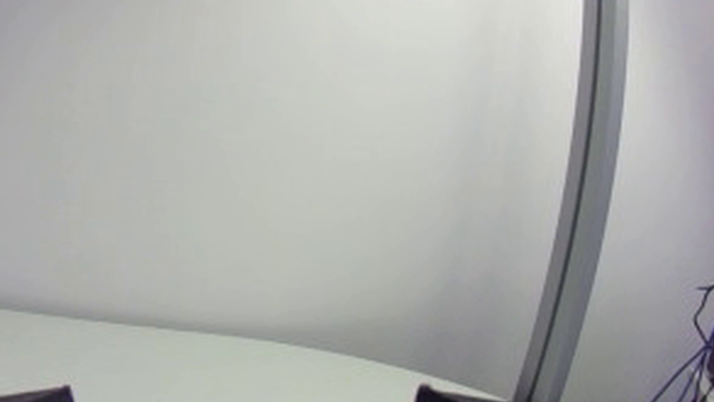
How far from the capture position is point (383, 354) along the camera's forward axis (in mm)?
889

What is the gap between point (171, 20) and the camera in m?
0.728

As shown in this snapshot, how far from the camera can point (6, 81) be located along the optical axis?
653mm

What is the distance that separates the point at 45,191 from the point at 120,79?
19.2 centimetres

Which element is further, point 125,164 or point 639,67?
point 639,67

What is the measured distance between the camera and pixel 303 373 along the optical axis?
26.83 inches

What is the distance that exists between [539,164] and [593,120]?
0.855ft

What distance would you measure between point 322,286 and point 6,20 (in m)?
0.621

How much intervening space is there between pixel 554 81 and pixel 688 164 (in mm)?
440

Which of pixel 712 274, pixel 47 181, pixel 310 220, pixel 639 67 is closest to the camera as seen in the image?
pixel 47 181

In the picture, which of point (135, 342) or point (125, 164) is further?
point (125, 164)

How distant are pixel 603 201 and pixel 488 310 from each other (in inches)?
13.24

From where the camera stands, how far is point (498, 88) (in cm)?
91.9

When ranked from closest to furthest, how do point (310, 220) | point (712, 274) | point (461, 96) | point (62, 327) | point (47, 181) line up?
point (62, 327)
point (47, 181)
point (310, 220)
point (461, 96)
point (712, 274)

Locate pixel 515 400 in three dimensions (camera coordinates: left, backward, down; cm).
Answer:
(-23.9, -74.8, 28.0)

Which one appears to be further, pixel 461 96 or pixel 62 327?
pixel 461 96

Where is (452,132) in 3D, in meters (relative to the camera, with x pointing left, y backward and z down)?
(-0.156, -0.894, -0.112)

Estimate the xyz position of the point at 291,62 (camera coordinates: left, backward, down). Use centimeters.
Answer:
(9.1, -79.4, -20.5)

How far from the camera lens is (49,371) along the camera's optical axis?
1.672ft

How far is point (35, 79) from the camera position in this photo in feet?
2.190

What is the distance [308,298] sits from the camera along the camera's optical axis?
0.836 metres

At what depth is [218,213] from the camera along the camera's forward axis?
777 mm

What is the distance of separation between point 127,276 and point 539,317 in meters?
0.590
